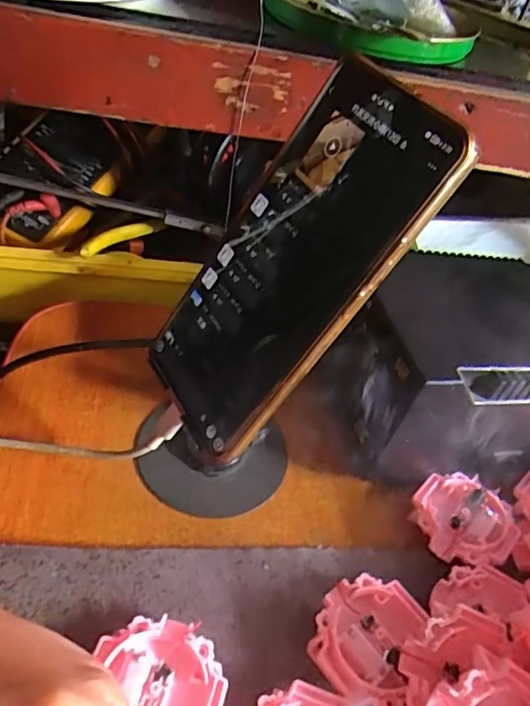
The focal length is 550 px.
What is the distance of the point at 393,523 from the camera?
11.81 inches

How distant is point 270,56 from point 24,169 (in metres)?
0.25

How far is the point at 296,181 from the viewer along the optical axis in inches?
8.93

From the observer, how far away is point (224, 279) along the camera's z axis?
24.9 centimetres

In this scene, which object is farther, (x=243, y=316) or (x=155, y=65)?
(x=155, y=65)

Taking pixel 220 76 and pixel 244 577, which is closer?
pixel 244 577

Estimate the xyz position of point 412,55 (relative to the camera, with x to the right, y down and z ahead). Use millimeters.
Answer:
(80, -163, 293)

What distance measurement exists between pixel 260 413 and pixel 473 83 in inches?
9.17

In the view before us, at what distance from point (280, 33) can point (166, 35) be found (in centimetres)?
6.1

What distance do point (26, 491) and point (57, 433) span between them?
3.8cm

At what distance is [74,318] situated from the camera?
374 mm

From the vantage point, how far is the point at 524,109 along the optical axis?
0.32m

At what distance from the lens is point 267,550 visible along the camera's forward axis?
27.5 cm

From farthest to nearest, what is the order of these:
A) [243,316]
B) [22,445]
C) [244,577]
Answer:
[22,445] → [244,577] → [243,316]

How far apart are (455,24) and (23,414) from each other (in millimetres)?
361

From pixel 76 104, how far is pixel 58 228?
0.517 ft

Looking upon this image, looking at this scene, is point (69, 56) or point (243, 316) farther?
point (69, 56)

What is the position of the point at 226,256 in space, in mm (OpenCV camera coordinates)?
(-17, -44, 248)

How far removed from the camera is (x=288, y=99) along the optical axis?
11.95 inches

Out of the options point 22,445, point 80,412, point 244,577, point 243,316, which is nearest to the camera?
point 243,316

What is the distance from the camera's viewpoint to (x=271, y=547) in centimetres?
27.9

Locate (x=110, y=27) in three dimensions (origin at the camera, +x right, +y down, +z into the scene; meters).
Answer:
(-0.076, -0.161, 0.269)

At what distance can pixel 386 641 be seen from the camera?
0.24 metres
